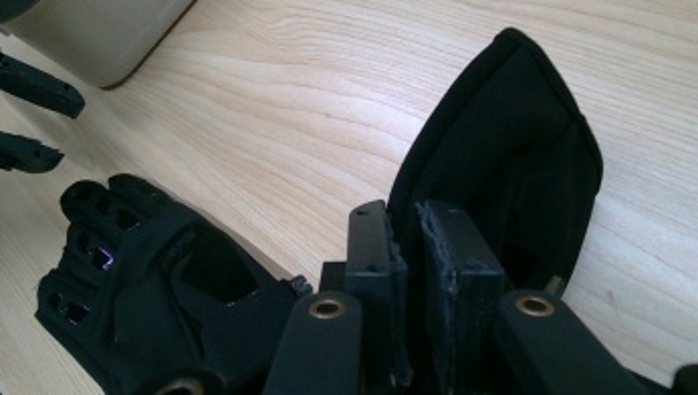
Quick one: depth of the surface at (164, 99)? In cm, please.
30.5 centimetres
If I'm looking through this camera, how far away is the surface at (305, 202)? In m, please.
0.231 metres
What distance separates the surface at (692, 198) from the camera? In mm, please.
170 millimetres
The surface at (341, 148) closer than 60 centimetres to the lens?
yes
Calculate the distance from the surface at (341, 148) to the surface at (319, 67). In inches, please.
2.4 inches
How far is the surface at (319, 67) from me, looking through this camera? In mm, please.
268 millimetres
